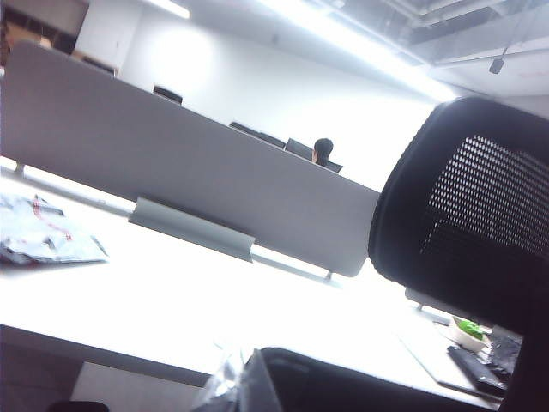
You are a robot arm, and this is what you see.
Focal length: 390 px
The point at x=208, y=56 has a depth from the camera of 5874 mm.
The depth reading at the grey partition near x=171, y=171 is 1158 mm.
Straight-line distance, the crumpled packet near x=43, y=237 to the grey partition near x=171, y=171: 496 mm.
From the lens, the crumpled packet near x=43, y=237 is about 698 mm away.
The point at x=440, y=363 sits 1015 mm from the camera.
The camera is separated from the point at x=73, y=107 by 1058 mm.
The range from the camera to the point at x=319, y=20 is 4697 mm.
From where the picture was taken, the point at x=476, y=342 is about 1207 mm away.
